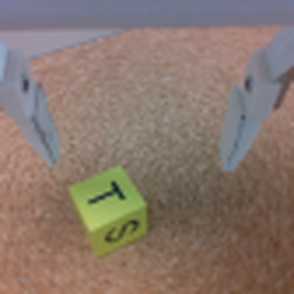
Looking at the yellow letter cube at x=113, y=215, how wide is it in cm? 3.3 cm
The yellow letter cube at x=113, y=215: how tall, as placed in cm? 3.5 cm
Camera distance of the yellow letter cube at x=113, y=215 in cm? 20.6 cm
